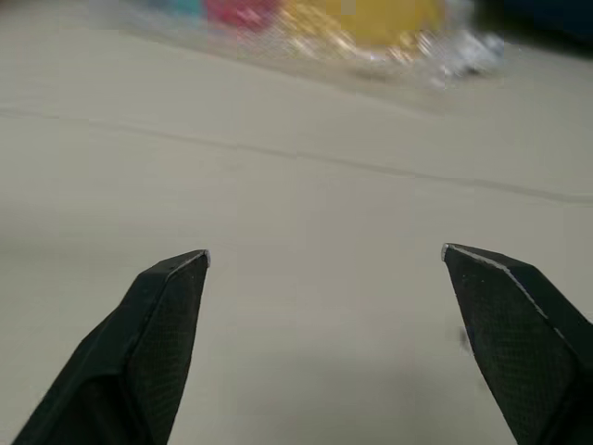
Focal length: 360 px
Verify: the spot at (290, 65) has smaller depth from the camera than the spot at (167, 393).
No.
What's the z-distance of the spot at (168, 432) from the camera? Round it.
The camera is 7 cm from the spot at (168, 432).
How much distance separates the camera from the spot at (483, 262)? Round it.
I'd estimate 8 cm.
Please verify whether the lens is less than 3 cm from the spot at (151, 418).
No.
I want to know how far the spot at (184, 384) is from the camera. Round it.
About 8 cm.
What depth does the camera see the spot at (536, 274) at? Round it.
I'd say 7 cm.
